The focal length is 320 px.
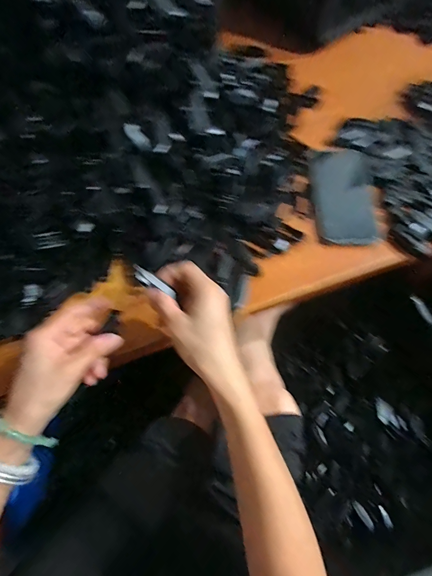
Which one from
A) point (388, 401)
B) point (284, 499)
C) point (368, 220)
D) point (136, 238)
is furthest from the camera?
point (388, 401)

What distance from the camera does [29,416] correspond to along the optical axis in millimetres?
275

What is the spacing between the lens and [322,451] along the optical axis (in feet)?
2.25

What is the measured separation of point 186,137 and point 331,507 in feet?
2.47

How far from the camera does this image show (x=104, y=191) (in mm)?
371

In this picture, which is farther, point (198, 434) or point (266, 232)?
point (198, 434)

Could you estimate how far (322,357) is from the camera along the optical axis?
741mm

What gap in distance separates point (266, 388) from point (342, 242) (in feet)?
0.71

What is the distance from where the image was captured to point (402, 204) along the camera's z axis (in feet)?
1.45

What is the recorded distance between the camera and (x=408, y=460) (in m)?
0.66

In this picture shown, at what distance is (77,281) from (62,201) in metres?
0.09

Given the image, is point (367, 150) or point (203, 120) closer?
point (203, 120)

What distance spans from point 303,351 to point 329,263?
381 millimetres

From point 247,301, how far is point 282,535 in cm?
22.1

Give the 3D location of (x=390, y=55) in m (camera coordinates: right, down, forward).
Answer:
(0.320, -0.427, 0.587)

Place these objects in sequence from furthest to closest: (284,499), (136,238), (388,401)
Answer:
(388,401)
(136,238)
(284,499)

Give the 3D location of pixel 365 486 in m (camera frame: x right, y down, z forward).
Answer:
(0.314, 0.416, 0.669)

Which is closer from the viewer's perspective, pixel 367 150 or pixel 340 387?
pixel 367 150

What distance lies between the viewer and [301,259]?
0.41 meters

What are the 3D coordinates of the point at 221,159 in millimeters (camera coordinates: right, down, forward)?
(8, -164, 409)

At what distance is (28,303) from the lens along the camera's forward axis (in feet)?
1.18

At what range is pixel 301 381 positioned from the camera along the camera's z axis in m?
0.73

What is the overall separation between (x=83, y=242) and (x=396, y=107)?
0.55 m
